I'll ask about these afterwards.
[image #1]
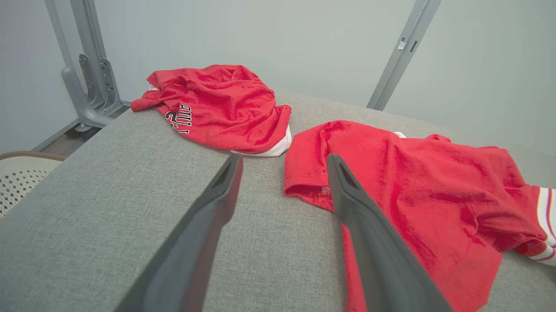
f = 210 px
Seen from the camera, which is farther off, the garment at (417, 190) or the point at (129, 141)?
The point at (129, 141).
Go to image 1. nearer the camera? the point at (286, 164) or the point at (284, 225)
The point at (284, 225).
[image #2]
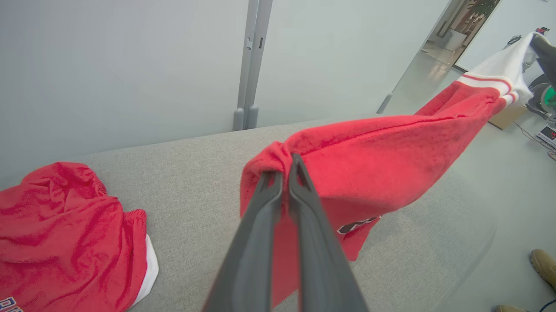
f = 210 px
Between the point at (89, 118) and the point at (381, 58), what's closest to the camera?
The point at (89, 118).
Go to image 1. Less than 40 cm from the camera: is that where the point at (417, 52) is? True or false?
False.
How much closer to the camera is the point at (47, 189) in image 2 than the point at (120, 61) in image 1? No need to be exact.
46 cm.
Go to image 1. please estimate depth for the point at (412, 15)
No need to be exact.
Around 62 cm.
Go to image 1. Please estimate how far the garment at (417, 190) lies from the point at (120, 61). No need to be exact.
Around 97 cm.
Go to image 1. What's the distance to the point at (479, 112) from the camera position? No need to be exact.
Around 79 cm.
